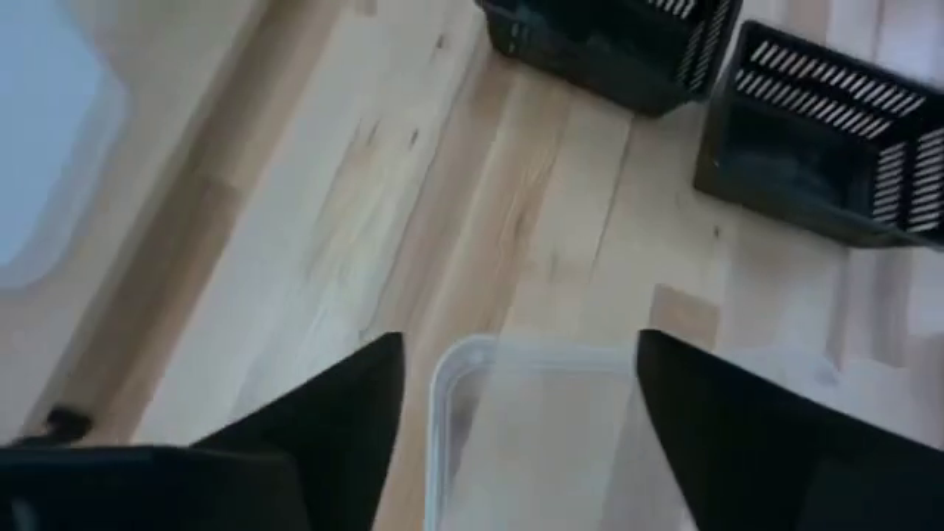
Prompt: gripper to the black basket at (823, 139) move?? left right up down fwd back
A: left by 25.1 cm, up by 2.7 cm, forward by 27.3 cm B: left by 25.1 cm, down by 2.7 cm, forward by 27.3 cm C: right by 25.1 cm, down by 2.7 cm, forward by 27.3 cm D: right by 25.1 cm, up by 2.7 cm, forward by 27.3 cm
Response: D

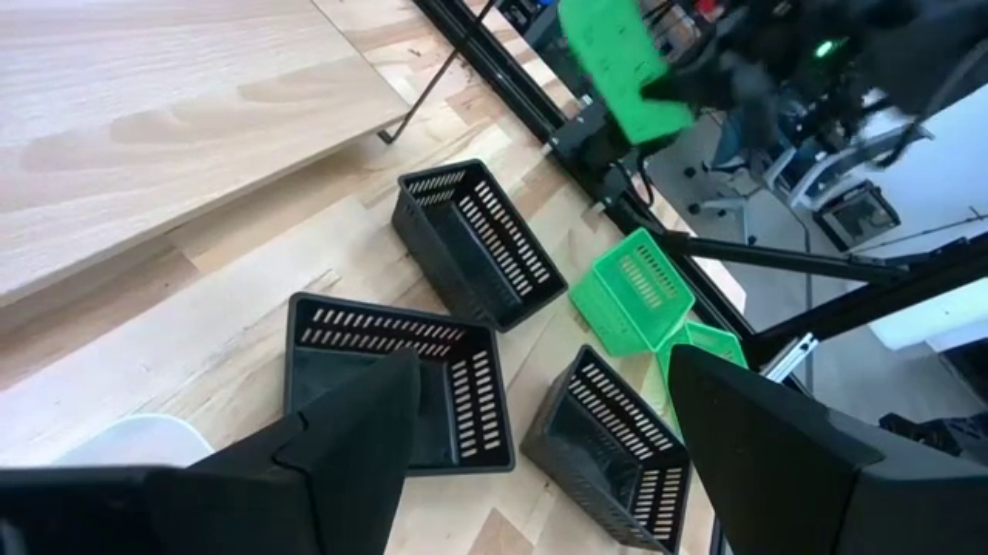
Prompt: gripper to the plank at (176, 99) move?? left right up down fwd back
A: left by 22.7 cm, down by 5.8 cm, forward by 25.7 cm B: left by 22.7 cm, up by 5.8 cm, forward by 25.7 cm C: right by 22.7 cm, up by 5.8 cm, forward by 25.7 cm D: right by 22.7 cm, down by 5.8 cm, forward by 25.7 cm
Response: B

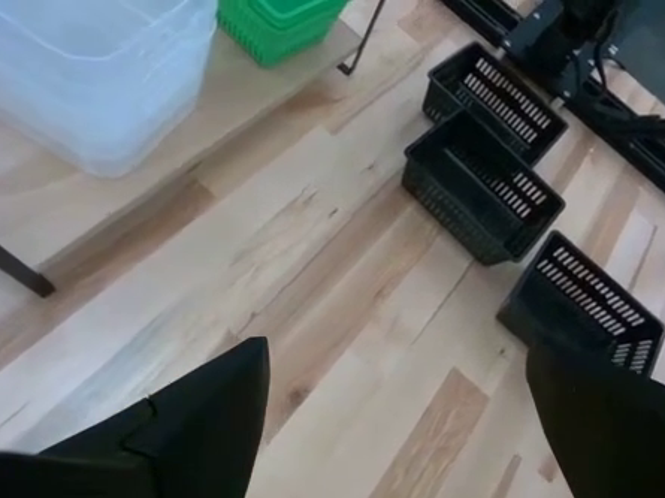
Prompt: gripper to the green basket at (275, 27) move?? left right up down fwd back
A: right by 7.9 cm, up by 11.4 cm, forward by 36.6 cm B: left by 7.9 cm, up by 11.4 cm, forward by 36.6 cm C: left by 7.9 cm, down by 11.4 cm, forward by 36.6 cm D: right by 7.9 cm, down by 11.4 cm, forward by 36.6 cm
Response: B

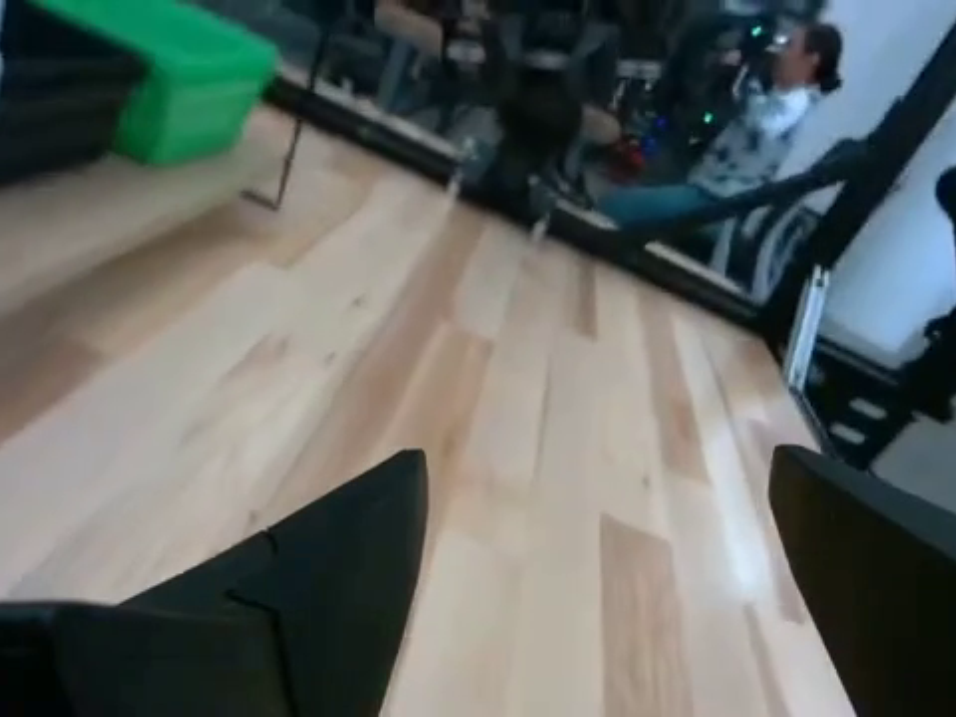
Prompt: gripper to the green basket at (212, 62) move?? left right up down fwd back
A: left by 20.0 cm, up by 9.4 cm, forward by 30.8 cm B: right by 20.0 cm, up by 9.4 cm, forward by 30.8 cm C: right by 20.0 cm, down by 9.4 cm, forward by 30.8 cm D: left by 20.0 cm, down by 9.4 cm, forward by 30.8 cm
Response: A

